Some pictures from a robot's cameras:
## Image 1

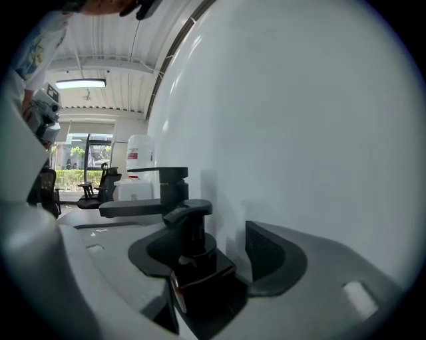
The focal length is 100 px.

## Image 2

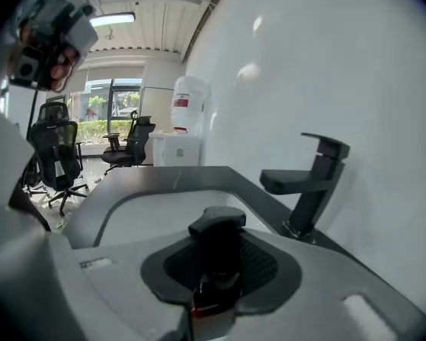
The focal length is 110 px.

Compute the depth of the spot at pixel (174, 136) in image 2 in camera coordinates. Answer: Depth: 32.5 inches.
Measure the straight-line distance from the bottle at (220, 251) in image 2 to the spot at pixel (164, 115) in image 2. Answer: Looks like 122.5 inches.
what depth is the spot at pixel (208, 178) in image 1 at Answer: 7.5 inches, roughly.
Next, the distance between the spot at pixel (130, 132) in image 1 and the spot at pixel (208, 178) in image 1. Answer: Roughly 148.0 inches.
